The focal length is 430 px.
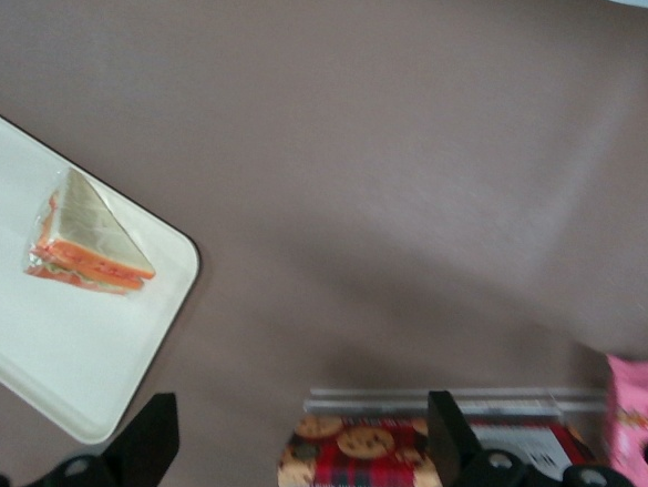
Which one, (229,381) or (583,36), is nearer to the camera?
(583,36)

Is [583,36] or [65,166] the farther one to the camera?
[65,166]

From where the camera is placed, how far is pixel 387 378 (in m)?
0.419

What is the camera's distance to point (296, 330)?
0.437 meters

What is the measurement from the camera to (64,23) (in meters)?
0.483

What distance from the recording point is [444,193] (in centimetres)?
40.5

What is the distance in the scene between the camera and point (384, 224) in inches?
16.41

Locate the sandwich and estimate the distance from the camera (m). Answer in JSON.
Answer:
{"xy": [91, 243], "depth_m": 0.407}

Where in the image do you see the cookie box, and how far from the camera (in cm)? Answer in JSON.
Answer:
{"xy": [362, 460], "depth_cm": 32.4}

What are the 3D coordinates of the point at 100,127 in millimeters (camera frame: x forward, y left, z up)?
(477, 248, 129)

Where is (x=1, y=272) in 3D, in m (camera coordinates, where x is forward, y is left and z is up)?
(0.506, 0.379, -0.034)

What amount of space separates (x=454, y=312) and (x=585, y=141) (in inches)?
7.68

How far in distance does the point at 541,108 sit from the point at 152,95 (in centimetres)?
39.3

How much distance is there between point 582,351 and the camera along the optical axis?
1.253 ft

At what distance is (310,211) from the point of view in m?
0.431

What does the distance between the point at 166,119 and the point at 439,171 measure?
0.954ft

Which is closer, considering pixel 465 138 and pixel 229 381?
pixel 465 138

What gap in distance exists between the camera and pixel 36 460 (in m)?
0.505

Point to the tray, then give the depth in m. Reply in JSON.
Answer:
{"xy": [41, 349], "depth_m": 0.497}

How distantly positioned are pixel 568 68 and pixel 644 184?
124mm
